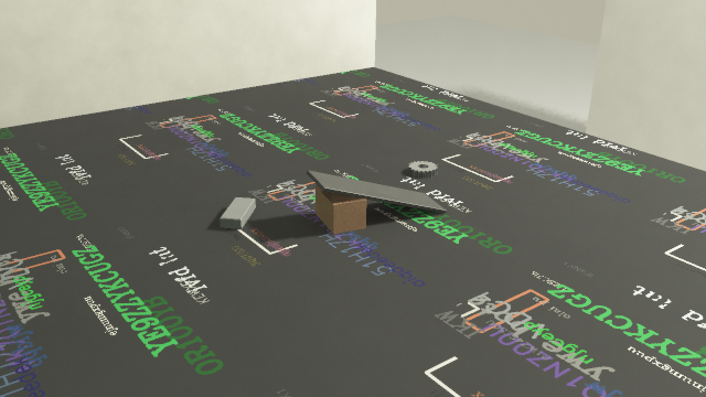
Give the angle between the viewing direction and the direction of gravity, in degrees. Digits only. 66
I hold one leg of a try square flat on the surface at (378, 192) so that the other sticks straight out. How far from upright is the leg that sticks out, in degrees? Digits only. 18
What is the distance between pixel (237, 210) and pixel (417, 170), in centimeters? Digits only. 25
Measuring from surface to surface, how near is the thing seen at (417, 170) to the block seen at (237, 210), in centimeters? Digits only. 21
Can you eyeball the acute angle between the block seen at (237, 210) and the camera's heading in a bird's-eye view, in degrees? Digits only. 8
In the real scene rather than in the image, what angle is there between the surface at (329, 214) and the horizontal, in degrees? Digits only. 90
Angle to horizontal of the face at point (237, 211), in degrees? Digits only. 1
